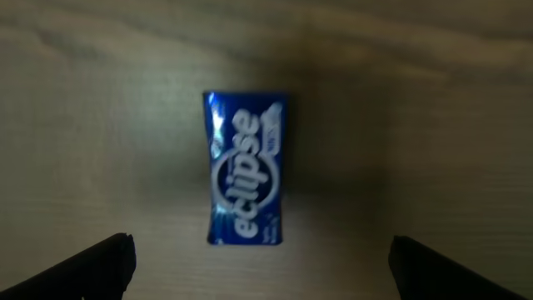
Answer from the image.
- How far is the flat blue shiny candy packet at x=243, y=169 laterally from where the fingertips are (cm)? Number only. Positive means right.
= -1.1
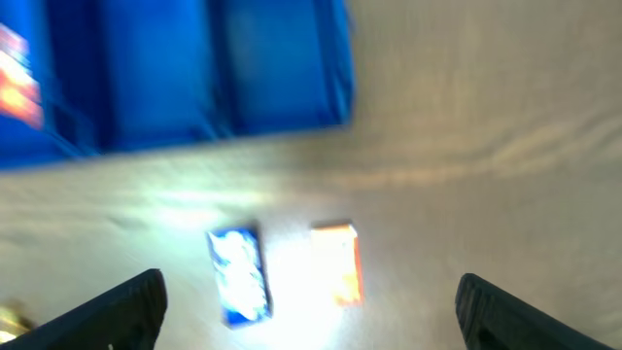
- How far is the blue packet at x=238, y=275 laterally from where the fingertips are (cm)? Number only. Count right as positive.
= -6.5
